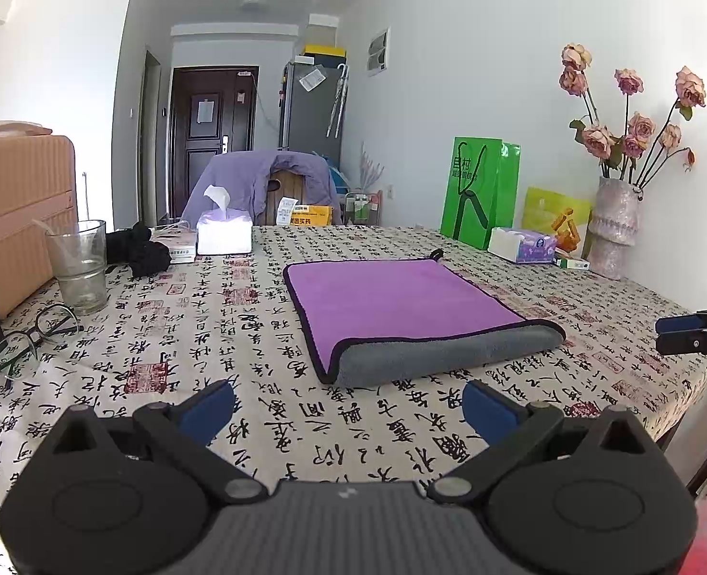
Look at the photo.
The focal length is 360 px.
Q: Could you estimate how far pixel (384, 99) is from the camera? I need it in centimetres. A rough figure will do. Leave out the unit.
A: 225
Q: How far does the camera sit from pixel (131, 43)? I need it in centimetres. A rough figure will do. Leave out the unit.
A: 209
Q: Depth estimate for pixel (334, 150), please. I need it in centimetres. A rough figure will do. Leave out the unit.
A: 327
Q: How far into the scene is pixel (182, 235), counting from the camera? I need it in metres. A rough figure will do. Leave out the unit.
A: 0.64
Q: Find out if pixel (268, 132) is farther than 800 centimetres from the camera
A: nope
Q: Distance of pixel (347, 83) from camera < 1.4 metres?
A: nope
